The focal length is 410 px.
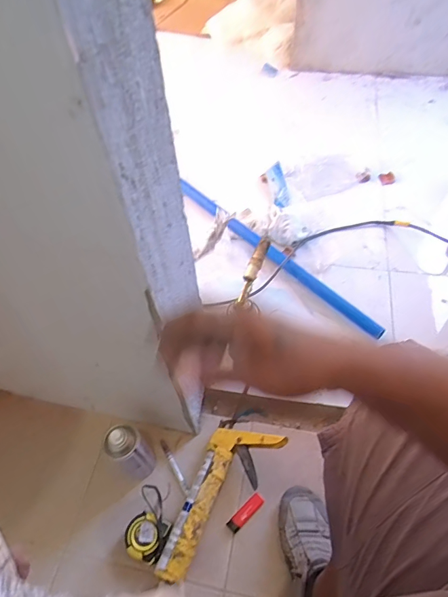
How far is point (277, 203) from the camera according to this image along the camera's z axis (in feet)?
3.881

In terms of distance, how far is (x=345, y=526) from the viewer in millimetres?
489

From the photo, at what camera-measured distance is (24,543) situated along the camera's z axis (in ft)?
2.470

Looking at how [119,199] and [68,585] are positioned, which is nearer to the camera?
[119,199]

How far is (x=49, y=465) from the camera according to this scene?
0.825 meters

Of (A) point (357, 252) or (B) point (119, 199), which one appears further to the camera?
(A) point (357, 252)

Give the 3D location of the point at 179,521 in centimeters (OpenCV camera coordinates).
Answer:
(-7.9, 39.6, 72.3)

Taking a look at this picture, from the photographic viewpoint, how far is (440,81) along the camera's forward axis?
1516 mm

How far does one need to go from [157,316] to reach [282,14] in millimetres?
1748

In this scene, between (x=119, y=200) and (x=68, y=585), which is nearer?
(x=119, y=200)

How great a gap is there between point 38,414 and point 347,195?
3.367 ft

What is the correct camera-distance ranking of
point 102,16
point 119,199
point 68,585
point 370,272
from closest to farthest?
point 102,16
point 119,199
point 68,585
point 370,272

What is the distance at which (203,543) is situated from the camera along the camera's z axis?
73.2 cm

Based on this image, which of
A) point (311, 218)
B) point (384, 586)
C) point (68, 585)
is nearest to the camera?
point (384, 586)

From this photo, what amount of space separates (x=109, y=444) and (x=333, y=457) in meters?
0.366

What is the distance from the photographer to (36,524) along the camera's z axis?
2.534ft

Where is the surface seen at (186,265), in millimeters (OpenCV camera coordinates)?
(-55, -48, 594)

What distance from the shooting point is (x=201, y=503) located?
72.9 cm

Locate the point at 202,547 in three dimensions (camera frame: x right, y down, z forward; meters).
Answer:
(-0.038, 0.444, 0.727)

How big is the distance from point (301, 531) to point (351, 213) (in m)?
0.878

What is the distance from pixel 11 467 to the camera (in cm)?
82.7

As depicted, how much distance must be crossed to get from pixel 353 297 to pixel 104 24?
86.1 cm

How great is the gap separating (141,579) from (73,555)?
13.4 centimetres
